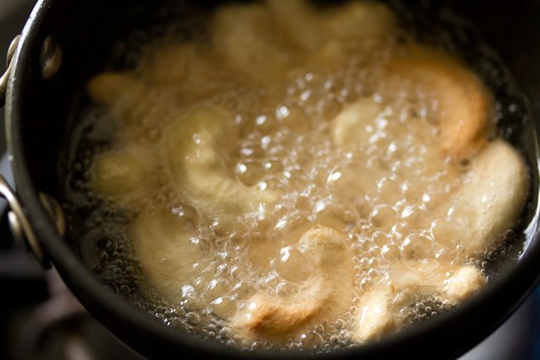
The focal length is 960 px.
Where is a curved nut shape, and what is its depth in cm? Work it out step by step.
Location: (419, 286)
Endpoints: (358, 319), (474, 268)
Span in pixels = sqrt((474 - 358)^2 + (319 - 268)^2) = 127 px
Real span ≈ 2.7 cm
Distance from the camera = focal length * real span / span in pixels = 960 * 2.7 / 127 = 20.4 cm
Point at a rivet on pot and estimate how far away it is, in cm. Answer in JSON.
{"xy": [50, 57], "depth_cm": 21.3}
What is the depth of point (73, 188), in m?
0.222
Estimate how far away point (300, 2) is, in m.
0.249
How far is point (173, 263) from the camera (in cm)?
20.9
